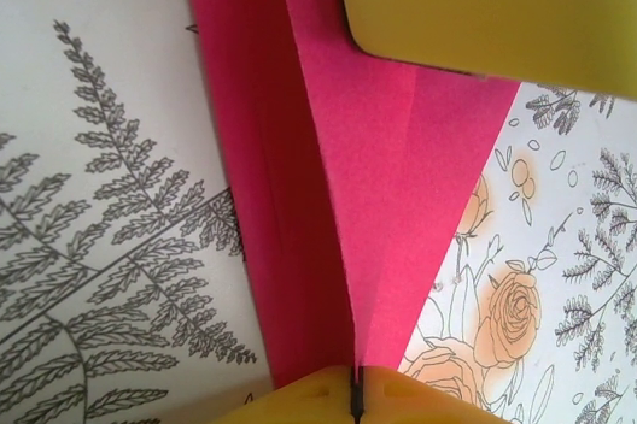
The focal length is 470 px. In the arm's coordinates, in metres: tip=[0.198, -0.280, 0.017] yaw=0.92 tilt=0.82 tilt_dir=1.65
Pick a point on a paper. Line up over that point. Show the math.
Paper: at (380, 229)
Going straight down, the gripper lands at: (341, 383)
Gap right in the picture ≈ 0.002 m
Gap up in the picture ≈ 0.032 m
Picture right, in the arm's axes = (cos(yaw), sin(yaw)) = (cos(0.92), sin(0.92)) = (0.606, 0.796)
Picture up, in the arm's axes = (-sin(yaw), cos(yaw)) = (-0.796, 0.606)
Move = gap right × picture right + gap up × picture up = 0.002 × (0.606, 0.796) + 0.032 × (-0.796, 0.606) = (-0.024, 0.021) m
Goal = tip + move = (0.198, -0.280) + (-0.024, 0.021) = (0.174, -0.259) m
Distance to move = √((-0.024)² + 0.021²) = 0.032 m
Lined up before the move (within 0.02 m)? 0.032 ≥ 0.02, so no
